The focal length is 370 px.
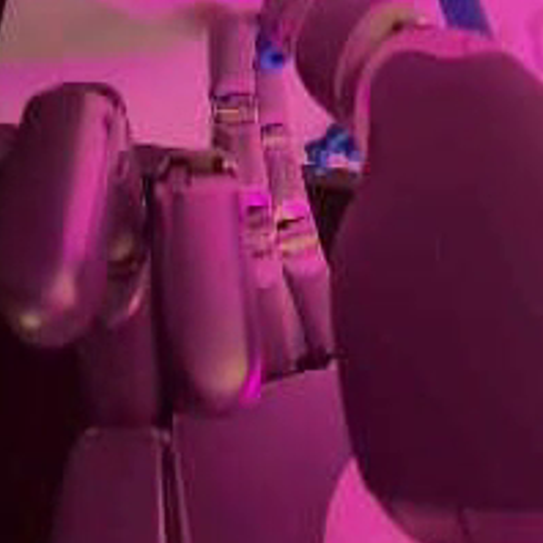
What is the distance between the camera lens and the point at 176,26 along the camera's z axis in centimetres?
13.1

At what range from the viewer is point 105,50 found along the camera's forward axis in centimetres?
13.6

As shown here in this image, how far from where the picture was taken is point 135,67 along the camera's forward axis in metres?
0.151

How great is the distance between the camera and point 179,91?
0.177 m

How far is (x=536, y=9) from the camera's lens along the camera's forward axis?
0.490ft

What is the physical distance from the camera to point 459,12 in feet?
0.352

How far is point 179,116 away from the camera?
202 millimetres

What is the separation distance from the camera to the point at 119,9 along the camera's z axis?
4.55 inches
